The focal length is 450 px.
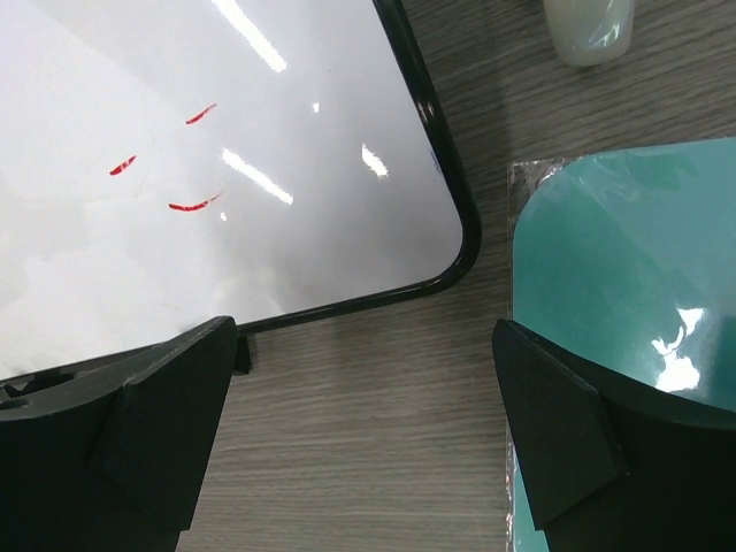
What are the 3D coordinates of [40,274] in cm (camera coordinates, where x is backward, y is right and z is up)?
(-20.7, -15.3, 0.1)

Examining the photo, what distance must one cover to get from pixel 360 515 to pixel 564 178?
0.164 meters

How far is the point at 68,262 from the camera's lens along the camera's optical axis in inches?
7.72

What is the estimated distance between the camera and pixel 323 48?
0.117 metres

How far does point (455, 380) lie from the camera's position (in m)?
0.182

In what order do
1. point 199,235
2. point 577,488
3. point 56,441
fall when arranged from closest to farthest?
point 56,441 → point 577,488 → point 199,235

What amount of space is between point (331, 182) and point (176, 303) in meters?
0.097

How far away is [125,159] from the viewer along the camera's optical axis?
0.155 m

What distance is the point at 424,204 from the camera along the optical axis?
0.136 meters

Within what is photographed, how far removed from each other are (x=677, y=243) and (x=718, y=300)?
2.2 cm

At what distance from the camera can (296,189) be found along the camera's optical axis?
0.144 meters

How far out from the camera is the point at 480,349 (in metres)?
0.178

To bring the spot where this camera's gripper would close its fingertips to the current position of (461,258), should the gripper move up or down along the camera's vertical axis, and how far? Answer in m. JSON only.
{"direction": "up", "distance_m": 0.024}

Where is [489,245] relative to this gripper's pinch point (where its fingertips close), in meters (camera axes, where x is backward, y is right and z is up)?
(-0.029, 0.050, 0.030)

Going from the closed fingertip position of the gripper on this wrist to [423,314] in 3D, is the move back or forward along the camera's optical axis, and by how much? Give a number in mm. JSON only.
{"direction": "forward", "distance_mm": 39}

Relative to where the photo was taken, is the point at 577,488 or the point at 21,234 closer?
the point at 577,488

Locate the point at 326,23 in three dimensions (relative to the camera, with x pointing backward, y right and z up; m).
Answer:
(-0.113, -0.011, 0.064)

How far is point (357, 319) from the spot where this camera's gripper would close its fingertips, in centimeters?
5.2

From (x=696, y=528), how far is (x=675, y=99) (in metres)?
0.144

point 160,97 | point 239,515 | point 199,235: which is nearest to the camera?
point 160,97

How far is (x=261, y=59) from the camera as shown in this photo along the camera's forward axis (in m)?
0.122

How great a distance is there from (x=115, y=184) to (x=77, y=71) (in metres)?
0.038

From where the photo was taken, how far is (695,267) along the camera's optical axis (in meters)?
0.149

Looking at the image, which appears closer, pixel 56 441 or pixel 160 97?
pixel 56 441

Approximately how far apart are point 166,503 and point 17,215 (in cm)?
15.4

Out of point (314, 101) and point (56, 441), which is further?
point (314, 101)

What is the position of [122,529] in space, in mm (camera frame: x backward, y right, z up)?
(-85, -47, -49)
